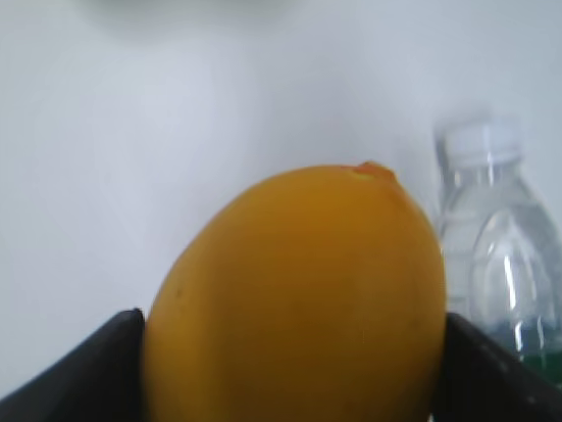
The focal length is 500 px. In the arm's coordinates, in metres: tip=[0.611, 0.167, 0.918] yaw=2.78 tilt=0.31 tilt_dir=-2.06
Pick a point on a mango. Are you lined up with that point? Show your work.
Mango: pixel (296, 324)
Spot straight below the gripper: (284, 346)
Offset right in the picture ~ 0.000 m
Offset up in the picture ~ 0.015 m
Picture right, in the arm's axes = (cos(yaw), sin(yaw)) = (cos(2.78), sin(2.78)) = (-0.935, 0.354)
Picture up, in the arm's axes = (-sin(yaw), cos(yaw)) = (-0.354, -0.935)
Move = offset right * picture right + offset up * picture up = 0.000 * (-0.935, 0.354) + 0.015 * (-0.354, -0.935) = (-0.005, -0.014) m
Goal = tip + move = (0.611, 0.167) + (-0.005, -0.014) = (0.606, 0.153) m
Length of the move = sqrt((-0.005)**2 + (-0.014)**2) = 0.015 m
Lined up (within 0.02 m)? 0.015 < 0.02, so yes
